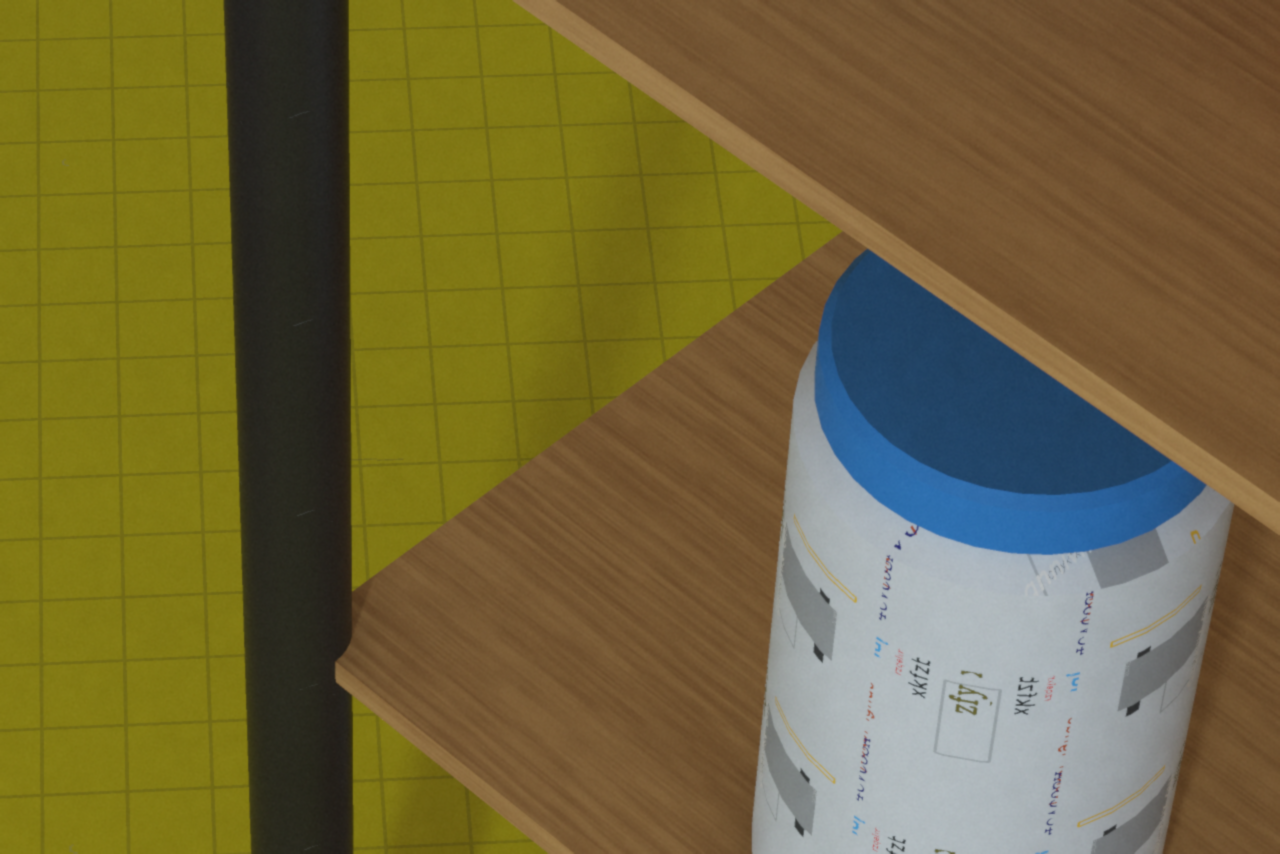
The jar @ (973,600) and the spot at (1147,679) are 45 mm apart.
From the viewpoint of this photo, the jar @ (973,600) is 796 mm away.
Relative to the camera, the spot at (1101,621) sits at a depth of 802 mm.
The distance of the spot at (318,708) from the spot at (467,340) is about 367 mm.
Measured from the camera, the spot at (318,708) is 949 mm away.
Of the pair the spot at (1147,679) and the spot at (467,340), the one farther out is the spot at (467,340).
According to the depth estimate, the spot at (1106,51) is 756 mm from the camera.
